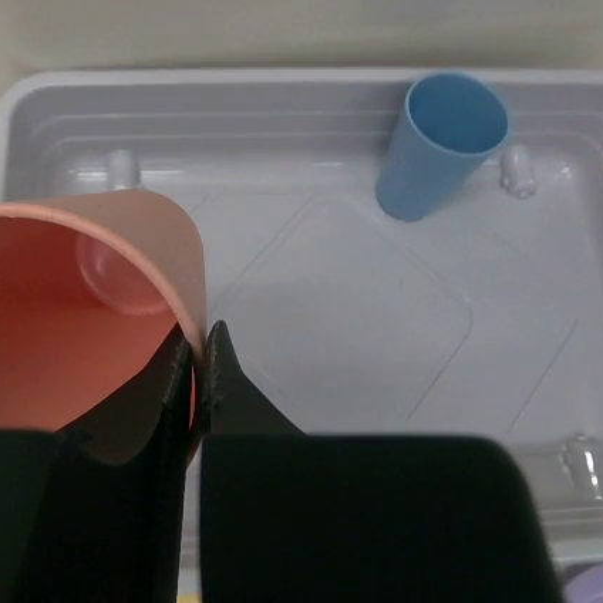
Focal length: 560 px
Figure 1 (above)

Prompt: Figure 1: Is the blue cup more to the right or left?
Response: Right

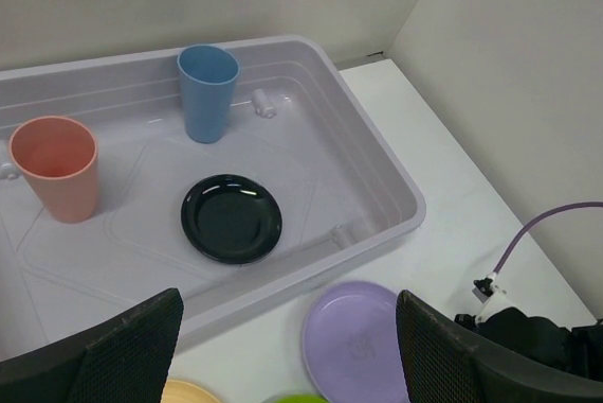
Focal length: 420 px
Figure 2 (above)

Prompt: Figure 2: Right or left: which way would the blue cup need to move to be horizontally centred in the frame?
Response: Right

